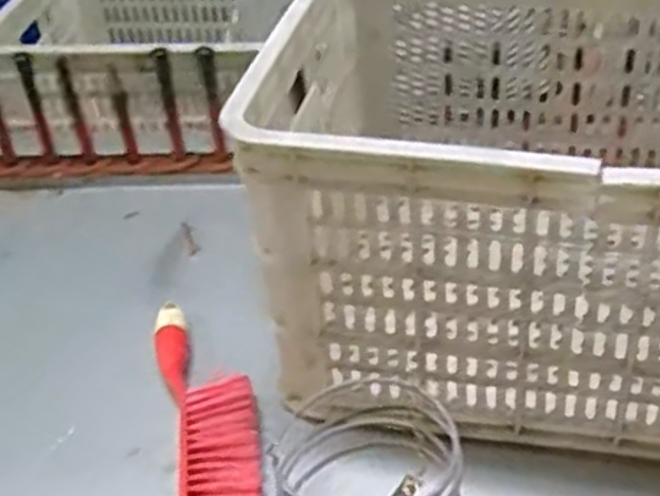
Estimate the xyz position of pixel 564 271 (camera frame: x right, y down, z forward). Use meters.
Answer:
(0.169, 0.017, 0.639)

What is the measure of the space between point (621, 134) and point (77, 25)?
886 mm

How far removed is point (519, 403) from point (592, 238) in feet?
0.58

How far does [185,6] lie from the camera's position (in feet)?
4.92

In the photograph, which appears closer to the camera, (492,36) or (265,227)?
(265,227)

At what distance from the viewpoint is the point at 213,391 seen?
0.77 metres

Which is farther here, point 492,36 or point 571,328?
point 492,36

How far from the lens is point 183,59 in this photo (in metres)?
1.05

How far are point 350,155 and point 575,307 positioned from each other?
0.20 metres

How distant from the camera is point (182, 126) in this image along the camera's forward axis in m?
1.07

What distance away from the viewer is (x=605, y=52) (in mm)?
852

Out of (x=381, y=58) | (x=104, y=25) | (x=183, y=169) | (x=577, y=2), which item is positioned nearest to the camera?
(x=577, y=2)

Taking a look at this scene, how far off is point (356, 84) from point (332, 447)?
38.4 cm

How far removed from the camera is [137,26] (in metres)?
1.48

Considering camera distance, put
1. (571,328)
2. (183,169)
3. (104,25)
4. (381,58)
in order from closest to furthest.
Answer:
(571,328)
(381,58)
(183,169)
(104,25)

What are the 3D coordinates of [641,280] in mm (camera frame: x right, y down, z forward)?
(218, 22, 616)

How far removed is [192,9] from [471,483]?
100.1cm

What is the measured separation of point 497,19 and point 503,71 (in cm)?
5.3

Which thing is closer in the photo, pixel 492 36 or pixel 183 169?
pixel 492 36

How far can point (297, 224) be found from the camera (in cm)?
66.2

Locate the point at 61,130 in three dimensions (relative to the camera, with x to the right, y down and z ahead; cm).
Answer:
(-34.3, -15.1, 122.4)

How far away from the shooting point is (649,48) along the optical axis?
0.84m

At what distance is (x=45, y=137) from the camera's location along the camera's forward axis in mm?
1141
